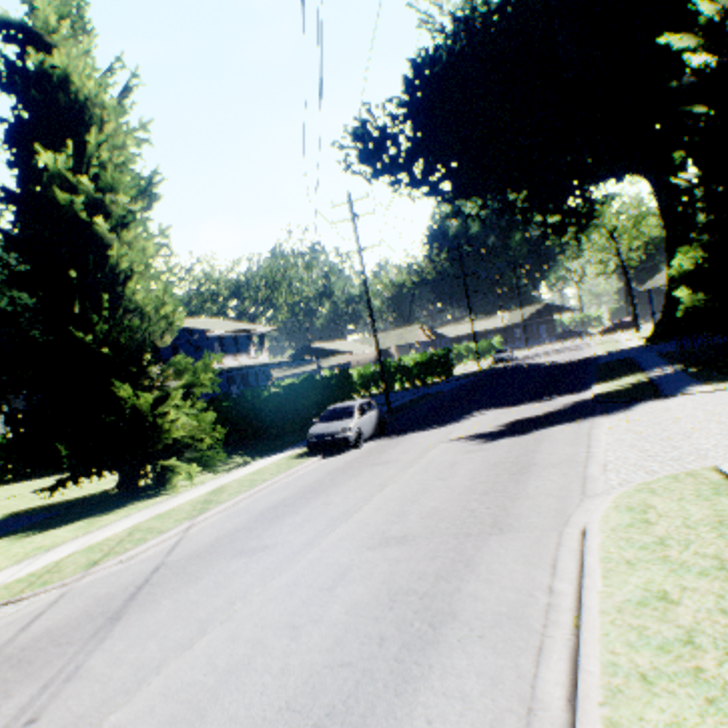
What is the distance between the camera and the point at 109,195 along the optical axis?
845 inches

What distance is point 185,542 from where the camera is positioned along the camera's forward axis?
13.2 metres

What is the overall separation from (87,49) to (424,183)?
3489cm

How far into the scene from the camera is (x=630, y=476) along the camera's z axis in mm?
11982

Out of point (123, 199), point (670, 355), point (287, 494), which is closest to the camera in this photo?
point (287, 494)

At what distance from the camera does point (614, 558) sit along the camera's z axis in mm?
7825

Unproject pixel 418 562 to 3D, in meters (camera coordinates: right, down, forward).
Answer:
(0.77, 2.92, 9.19)

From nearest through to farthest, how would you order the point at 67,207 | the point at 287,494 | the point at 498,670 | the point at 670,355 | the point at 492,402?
the point at 498,670 → the point at 287,494 → the point at 67,207 → the point at 492,402 → the point at 670,355

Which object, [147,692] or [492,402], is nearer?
[147,692]

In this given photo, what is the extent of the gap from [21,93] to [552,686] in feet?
81.3

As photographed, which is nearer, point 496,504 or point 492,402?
point 496,504

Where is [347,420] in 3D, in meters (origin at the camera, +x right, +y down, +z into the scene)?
(-0.67, 2.18, 23.78)

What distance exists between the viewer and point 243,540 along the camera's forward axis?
12.4m

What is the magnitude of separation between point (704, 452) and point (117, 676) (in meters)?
11.1

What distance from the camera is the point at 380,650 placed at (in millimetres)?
6468

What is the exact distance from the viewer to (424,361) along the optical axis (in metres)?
62.5

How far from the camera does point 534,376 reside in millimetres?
42898

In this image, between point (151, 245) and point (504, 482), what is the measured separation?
51.2ft

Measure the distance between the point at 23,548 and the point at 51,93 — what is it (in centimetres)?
1549

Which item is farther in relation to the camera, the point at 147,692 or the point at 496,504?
the point at 496,504

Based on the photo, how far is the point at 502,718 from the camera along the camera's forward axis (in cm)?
495

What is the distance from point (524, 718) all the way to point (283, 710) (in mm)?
2106

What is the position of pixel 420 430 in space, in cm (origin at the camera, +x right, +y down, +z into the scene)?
(210, 272, 2552)
